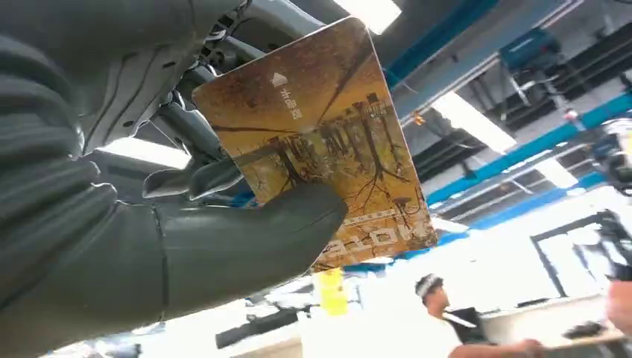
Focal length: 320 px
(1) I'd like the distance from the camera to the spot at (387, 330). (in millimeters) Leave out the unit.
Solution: 554
